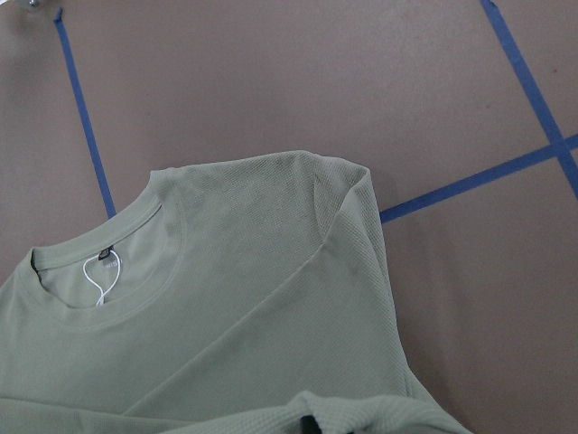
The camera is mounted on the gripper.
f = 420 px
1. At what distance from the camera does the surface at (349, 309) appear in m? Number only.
0.350
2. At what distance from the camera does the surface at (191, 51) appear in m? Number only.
0.422
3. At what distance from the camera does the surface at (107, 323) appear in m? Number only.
0.412
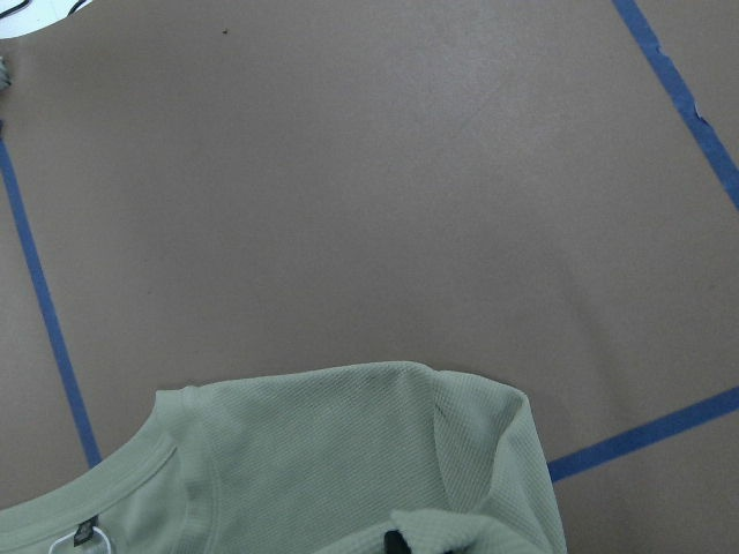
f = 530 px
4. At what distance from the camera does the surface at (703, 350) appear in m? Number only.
0.263
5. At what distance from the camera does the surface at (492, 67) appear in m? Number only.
0.306
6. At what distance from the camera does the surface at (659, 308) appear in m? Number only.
0.270
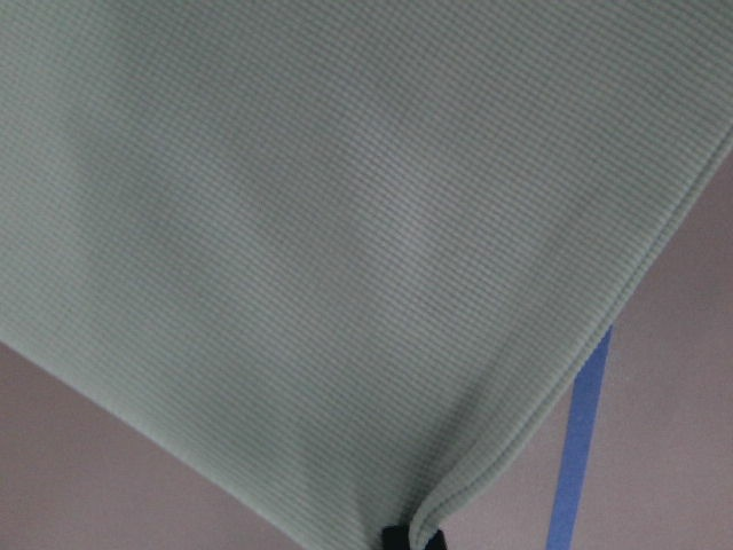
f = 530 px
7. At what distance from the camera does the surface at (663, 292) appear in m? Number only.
0.184
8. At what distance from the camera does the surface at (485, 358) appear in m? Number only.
0.157
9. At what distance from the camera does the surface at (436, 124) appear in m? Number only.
0.152
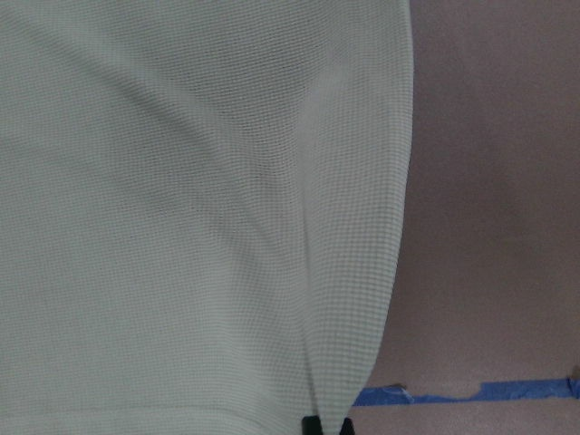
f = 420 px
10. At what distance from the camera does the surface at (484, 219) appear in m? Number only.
0.219
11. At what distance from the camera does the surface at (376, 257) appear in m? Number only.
0.167
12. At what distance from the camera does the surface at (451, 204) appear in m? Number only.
0.221
